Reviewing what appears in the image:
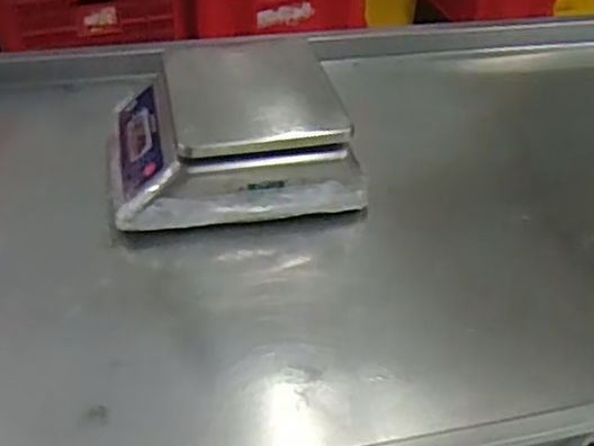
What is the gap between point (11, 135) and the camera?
1161 millimetres

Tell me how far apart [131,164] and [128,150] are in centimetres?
3.6

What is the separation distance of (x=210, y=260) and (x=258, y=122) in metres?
0.16

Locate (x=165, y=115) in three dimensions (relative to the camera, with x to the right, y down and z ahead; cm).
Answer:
(-14.9, -12.2, 84.5)

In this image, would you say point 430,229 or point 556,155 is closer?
point 430,229

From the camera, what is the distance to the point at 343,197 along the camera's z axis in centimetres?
83.9

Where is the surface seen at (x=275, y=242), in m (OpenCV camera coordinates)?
(-0.025, 0.022, 0.835)

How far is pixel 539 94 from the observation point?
1.09m

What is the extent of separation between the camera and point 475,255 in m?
0.80

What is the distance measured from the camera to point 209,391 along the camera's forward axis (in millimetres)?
637

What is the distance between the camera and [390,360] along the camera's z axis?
688mm

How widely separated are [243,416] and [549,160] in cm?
58.0

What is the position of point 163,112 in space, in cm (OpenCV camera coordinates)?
(-15.3, -12.7, 85.6)

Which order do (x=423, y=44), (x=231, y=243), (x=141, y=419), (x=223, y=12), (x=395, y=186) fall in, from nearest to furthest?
1. (x=141, y=419)
2. (x=231, y=243)
3. (x=395, y=186)
4. (x=423, y=44)
5. (x=223, y=12)

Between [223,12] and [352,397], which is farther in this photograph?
[223,12]

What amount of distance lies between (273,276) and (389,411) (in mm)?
217

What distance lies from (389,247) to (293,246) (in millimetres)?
106

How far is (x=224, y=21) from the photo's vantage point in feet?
6.73

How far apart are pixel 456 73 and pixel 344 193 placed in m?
0.40

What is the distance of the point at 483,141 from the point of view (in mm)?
1020

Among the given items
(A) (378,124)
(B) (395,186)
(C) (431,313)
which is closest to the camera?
(C) (431,313)

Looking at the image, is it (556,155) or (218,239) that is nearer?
(218,239)

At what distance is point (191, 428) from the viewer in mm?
612
